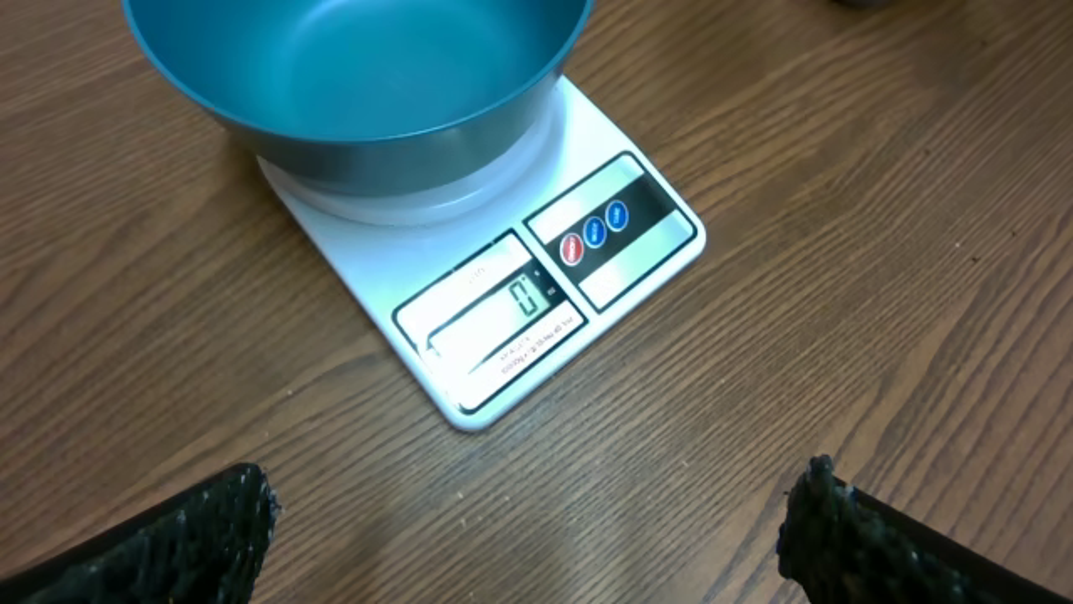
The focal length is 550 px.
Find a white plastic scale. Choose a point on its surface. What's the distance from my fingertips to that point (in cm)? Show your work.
Where the fingertips would meet: pixel (533, 496), depth ≈ 9.5 cm
White plastic scale: pixel (490, 287), depth ≈ 24.0 cm
Forward = object depth - fingertip depth = 24.0 - 9.5 = 14.5 cm
Right of the fingertips ≈ -2.0 cm
Down from the fingertips ≈ -4.1 cm
Straight-line distance = sqrt(forward^2 + right^2 + down^2) = sqrt(14.5^2 + (-2.0)^2 + (-4.1)^2) = 15.2 cm
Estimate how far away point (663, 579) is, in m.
0.221
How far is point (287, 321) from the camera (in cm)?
24.9
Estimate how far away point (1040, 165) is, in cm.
31.1
